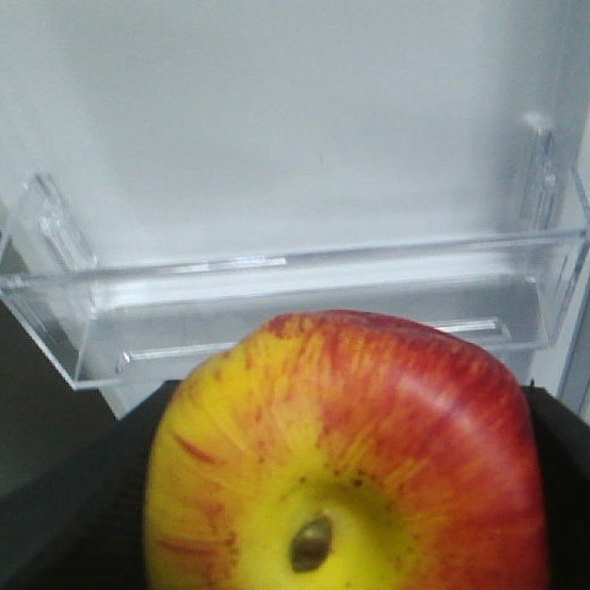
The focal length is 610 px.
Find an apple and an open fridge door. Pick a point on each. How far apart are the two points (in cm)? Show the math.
Apple: pixel (346, 455), depth: about 8.5 cm
Open fridge door: pixel (333, 124), depth: about 29.2 cm
Difference in the image plane: about 9.9 cm
Depth difference = 29.2 - 8.5 = 20.7 cm
Distance = sqrt(difference in the image plane^2 + depth difference^2) = sqrt(9.9^2 + 20.7^2) = 22.9 cm
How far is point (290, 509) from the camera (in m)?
0.073
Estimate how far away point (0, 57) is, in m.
0.267
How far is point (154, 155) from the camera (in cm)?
30.6
